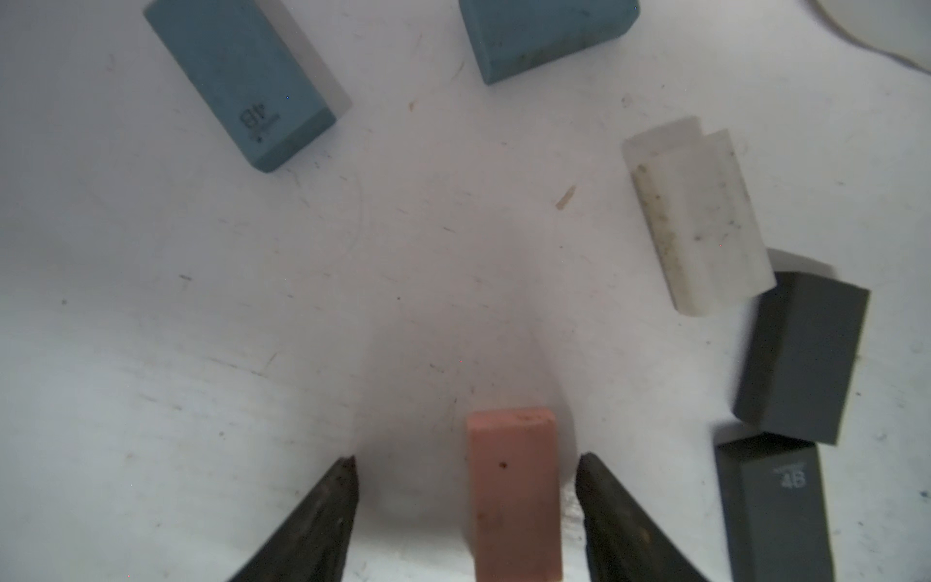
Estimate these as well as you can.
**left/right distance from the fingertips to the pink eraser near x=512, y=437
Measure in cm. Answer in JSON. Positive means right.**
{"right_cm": 1.3}

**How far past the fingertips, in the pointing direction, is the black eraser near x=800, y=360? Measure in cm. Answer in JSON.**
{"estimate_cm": 1.1}

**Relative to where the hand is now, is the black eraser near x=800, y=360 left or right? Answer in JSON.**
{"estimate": "right"}

